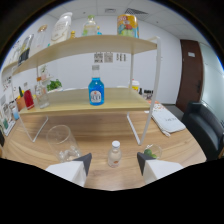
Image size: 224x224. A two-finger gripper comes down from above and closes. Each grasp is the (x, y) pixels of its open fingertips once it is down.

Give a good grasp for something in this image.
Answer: [[103, 154], [126, 150]]

